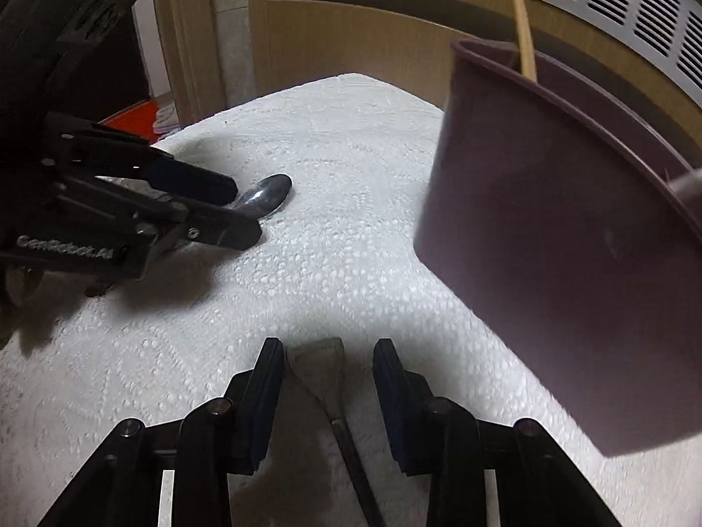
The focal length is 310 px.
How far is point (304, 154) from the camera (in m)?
0.202
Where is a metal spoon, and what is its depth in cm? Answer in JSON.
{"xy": [263, 197], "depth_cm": 16.4}
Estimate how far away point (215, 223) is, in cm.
13.0
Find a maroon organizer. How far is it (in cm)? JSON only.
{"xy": [553, 222], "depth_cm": 7.9}
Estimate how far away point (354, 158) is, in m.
0.200
